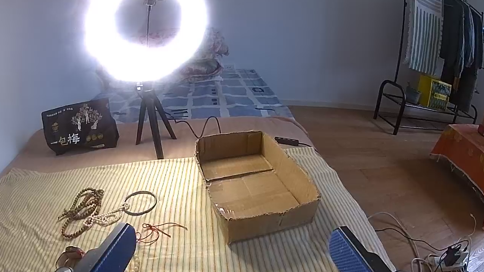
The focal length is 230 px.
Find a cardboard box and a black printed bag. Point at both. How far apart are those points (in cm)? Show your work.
Cardboard box: pixel (261, 193), depth ≈ 46.0 cm
Black printed bag: pixel (86, 124), depth ≈ 57.9 cm
Difference across the image ≈ 50.4 cm
Depth difference = 57.9 − 46.0 = 11.9 cm
Distance = √(difference across the image² + depth difference²) = √(50.4² + 11.9²) = 51.8 cm
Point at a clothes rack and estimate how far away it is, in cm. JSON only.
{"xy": [393, 97], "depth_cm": 159.8}
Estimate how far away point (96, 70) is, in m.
1.180
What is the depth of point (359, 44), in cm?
165.8
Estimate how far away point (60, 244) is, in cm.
32.2
